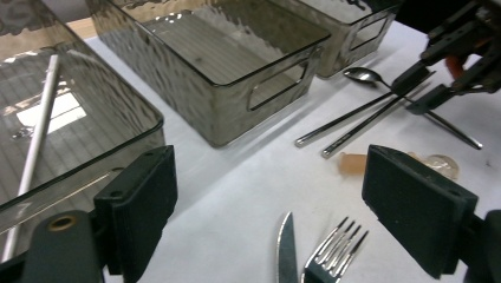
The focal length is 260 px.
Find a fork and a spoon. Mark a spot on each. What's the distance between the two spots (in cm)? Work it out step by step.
Fork: pixel (331, 258), depth ≈ 19.2 cm
Spoon: pixel (362, 74), depth ≈ 34.6 cm
Difference across the image ≈ 20.1 cm
Depth difference = 34.6 - 19.2 = 15.4 cm
Straight-line distance = √(difference across the image² + depth difference²) = √(20.1² + 15.4²) = 25.3 cm
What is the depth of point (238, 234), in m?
0.196
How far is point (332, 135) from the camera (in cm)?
27.7
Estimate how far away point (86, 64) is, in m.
0.228
